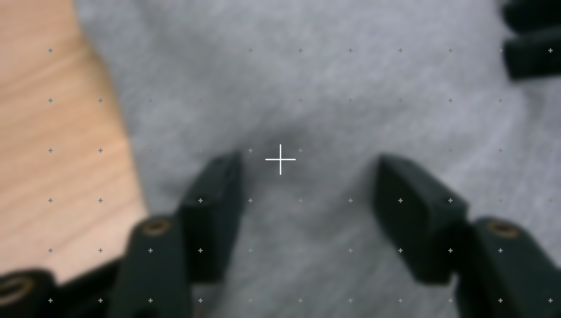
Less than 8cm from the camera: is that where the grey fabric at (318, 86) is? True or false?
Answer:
false
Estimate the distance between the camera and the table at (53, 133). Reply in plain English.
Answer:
About 11.9cm.
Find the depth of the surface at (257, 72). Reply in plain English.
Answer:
About 11.2cm.
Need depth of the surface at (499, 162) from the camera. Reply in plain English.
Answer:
Looks like 11.0cm.
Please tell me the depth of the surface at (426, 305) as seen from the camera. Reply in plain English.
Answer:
8.4cm or so.
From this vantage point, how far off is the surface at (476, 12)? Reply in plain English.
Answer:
About 14.4cm.
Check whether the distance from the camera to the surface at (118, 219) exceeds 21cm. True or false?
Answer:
false
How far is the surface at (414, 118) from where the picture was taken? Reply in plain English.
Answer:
Looks like 10.5cm.
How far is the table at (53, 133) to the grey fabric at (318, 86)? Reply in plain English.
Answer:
Straight line: 11.0cm.
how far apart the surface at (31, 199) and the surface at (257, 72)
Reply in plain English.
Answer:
It's about 9.6cm.
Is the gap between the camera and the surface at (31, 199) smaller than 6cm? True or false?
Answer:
false
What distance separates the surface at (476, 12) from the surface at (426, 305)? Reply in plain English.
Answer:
I get 14.3cm.
